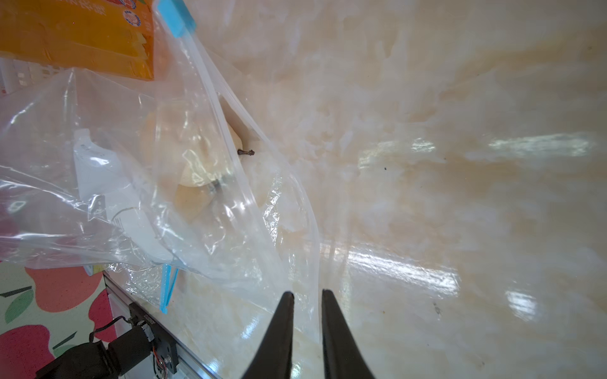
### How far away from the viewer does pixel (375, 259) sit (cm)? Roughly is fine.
16 cm

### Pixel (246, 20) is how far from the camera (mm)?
185 mm

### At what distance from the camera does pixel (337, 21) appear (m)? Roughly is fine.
0.14 m

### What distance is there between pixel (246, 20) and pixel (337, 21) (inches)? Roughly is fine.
4 in

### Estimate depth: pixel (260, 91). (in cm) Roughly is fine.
19 cm

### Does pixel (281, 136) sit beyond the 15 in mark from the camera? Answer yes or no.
no

